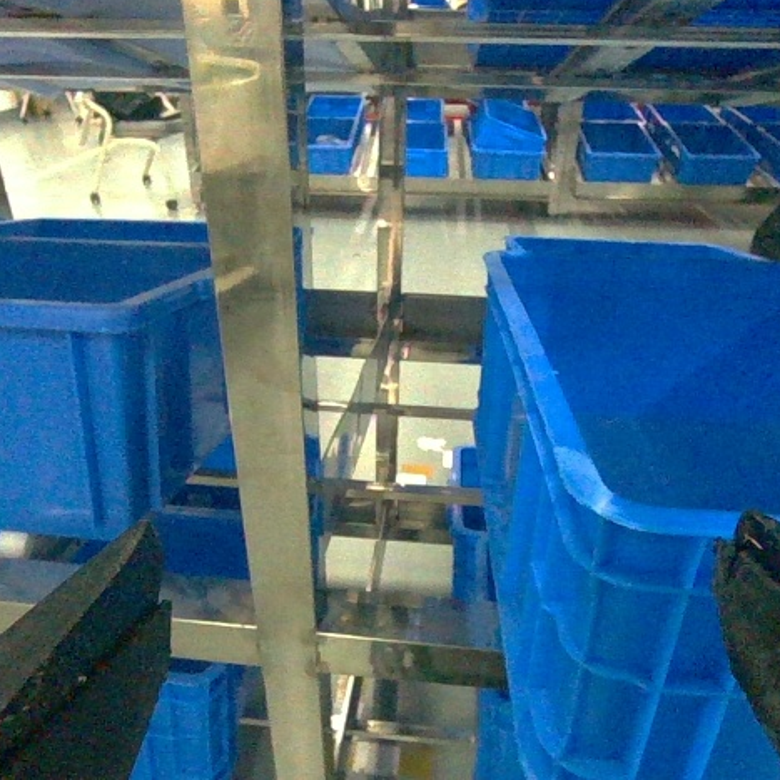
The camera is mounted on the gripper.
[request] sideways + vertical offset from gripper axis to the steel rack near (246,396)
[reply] It's 7.8 cm to the left and 10.0 cm down.
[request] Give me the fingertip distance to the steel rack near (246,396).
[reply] Around 24.6 cm, I'd say.
